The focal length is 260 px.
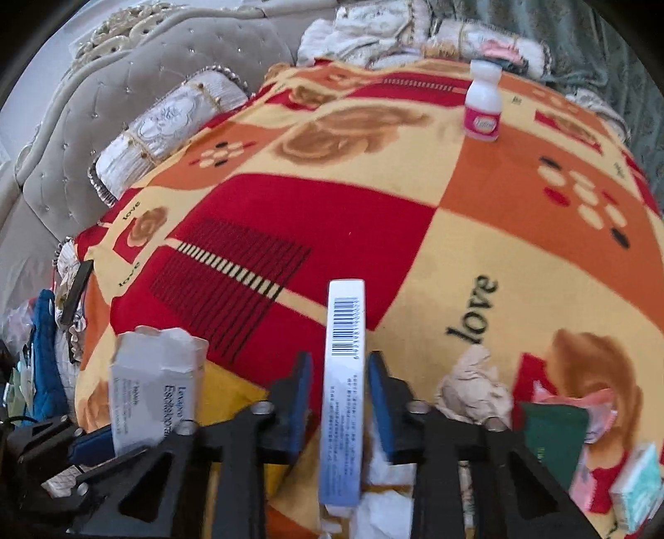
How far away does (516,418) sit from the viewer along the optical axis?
11.2cm

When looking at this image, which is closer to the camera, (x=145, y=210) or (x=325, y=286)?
(x=325, y=286)

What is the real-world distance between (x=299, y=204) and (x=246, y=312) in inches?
4.54

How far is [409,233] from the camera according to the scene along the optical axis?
19.2 centimetres

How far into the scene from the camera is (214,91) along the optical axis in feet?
2.012

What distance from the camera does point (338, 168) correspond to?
9.85 inches

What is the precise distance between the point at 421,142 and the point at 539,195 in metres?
0.149

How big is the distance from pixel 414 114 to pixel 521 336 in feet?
1.072

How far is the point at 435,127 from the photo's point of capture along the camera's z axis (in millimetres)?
262

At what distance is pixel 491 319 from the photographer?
0.147 meters

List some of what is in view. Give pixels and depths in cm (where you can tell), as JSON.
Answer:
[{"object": "teal packet", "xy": [637, 489]}, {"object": "dark green booklet", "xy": [554, 435]}, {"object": "blue-and-white barcode box", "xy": [343, 390], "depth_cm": 10.0}]

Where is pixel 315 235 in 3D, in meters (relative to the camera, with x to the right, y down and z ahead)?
(-0.015, -0.050, 0.209)

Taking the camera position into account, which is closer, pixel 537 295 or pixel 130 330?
pixel 537 295

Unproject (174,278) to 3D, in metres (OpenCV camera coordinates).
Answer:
(-0.162, -0.016, 0.225)

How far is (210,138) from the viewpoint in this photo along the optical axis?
51.5 centimetres

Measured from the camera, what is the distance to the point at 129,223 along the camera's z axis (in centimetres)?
40.7

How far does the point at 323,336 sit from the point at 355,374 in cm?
6.8

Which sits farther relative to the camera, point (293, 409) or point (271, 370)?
point (271, 370)
